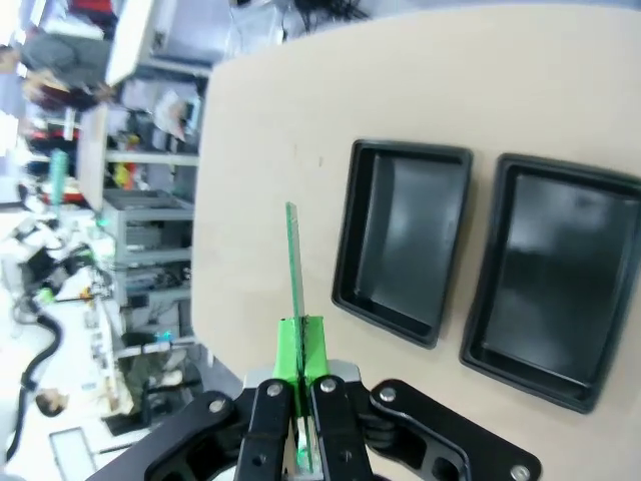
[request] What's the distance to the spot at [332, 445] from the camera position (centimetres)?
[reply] I'd estimate 8.0cm.
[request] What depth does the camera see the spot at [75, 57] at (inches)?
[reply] About 61.1in.
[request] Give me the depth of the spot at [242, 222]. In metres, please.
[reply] Its depth is about 0.605m.
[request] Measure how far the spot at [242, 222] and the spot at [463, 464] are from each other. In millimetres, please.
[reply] Around 565mm, point to point.
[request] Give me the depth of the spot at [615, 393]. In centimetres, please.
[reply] About 22.1cm from the camera.
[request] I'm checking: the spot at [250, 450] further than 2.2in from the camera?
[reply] yep
